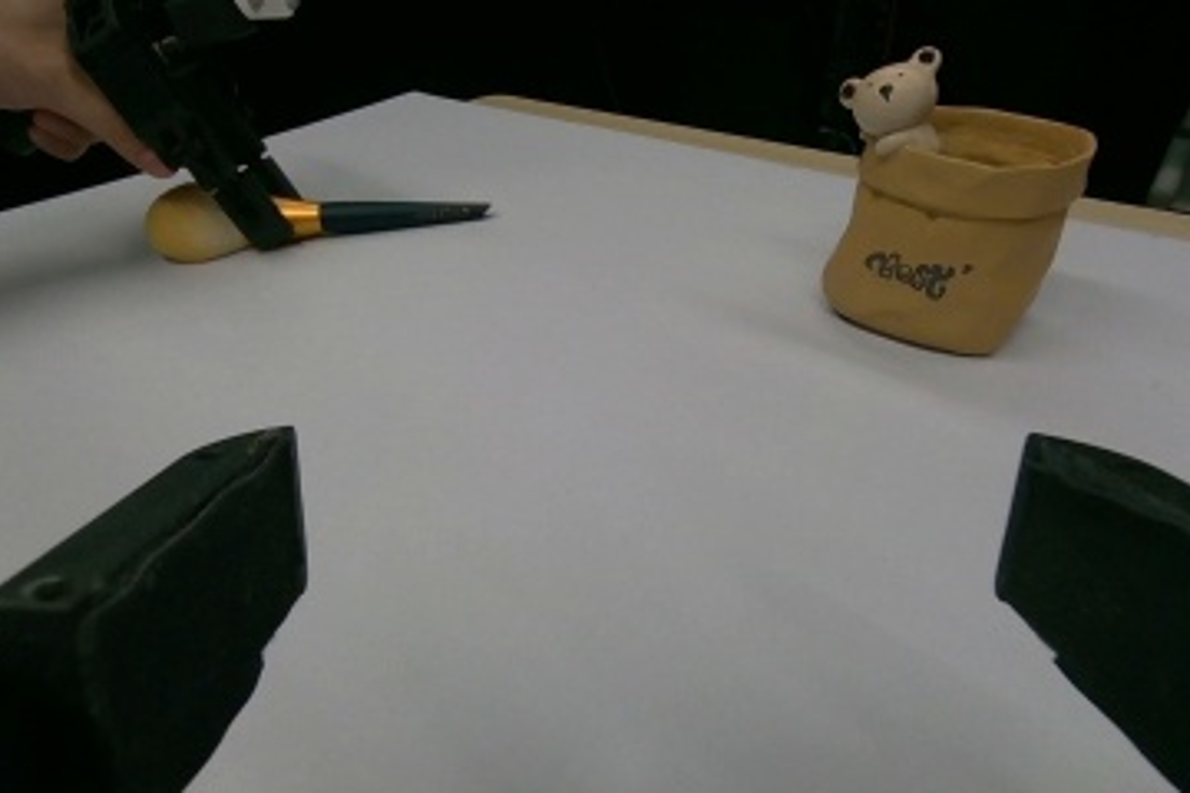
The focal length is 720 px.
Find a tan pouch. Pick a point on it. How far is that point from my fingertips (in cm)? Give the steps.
Where the fingertips would meet: pixel (634, 438), depth: about 11.2 cm
Tan pouch: pixel (956, 232), depth: about 25.7 cm
Forward = object depth - fingertip depth = 25.7 - 11.2 = 14.5 cm
Right of the fingertips: about 12.7 cm
Down from the fingertips: about -6.5 cm
Straight-line distance = sqrt(forward^2 + right^2 + down^2) = sqrt(14.5^2 + 12.7^2 + (-6.5)^2) = 20.3 cm
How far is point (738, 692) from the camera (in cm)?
17.6
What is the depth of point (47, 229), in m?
0.465
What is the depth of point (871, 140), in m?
0.268
